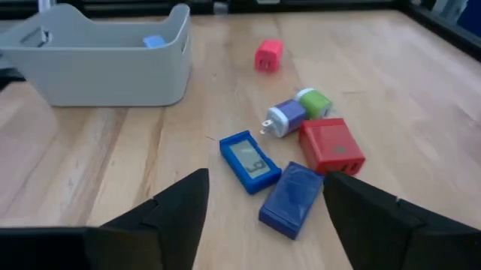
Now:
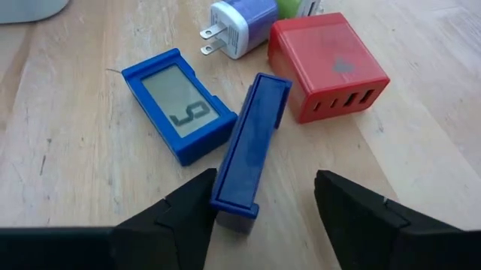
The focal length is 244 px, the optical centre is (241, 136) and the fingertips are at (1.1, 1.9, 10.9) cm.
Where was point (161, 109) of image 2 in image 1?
[240, 163]
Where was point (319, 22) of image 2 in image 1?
[329, 123]
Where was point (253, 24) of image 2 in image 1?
[291, 120]
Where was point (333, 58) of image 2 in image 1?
[335, 144]
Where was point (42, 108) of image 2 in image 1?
[172, 154]
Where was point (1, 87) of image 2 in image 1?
[150, 143]
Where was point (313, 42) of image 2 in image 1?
[325, 134]
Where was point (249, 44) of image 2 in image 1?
[288, 130]
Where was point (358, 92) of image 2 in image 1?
[348, 164]
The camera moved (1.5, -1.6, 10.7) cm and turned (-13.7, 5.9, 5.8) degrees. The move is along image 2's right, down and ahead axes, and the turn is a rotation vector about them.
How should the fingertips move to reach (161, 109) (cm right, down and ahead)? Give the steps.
Match in image 1: (240, 163)
Lens distortion: small
Corrected for the turn = (240, 163) rotated by (13.7, -5.9, -5.8) degrees = (214, 106)
Disparity in x = 214 − 161 = 53 px
Pixels from centre = 214 − 241 = -27 px
Depth = (focal length × move right − pixels from centre × move ahead) / disparity = (244 × 1.5 − (-27) × 10.7) / 53 = (366 − (-288.9)) / 53 = 654.9 / 53 = 12.4 cm
Right of the camera = (x − centre x) × depth / focal length = (161 − 241) × 12.4 / 244 = -4.1 cm
Down from the camera = (y − centre y) × depth / focal length = (109 − 136) × 12.4 / 244 = -1.4 cm
Offset = (right, down, depth) − fingertips = (-4.1, -1.4, 12.4) − (1.1, 1.9, 10.9) = (-5.2, -3.3, 1.5) cm
Between the fingers? no
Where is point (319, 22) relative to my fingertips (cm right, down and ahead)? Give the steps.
Match in image 1: (329, 123)
Lens distortion: small
Corrected for the turn = (329, 123) rotated by (13.7, -5.9, -5.8) degrees = (300, 56)
Disparity in y = 56 − 22 = 34 px
Pixels from centre = 56 − 136 = -80 px
Depth = (focal length × move down − pixels from centre × move ahead) / disparity = (244 × (-1.6) − (-80) × 10.7) / 34 = (-390.4 − (-856)) / 34 = 465.6 / 34 = 13.7 cm
Right of the camera = (x − centre x) × depth / focal length = (319 − 241) × 13.7 / 244 = 4.4 cm
Down from the camera = (y − centre y) × depth / focal length = (22 − 136) × 13.7 / 244 = -6.4 cm
Offset = (right, down, depth) − fingertips = (4.4, -6.4, 13.7) − (1.1, 1.9, 10.9) = (3.3, -8.3, 2.8) cm
Between the fingers? no
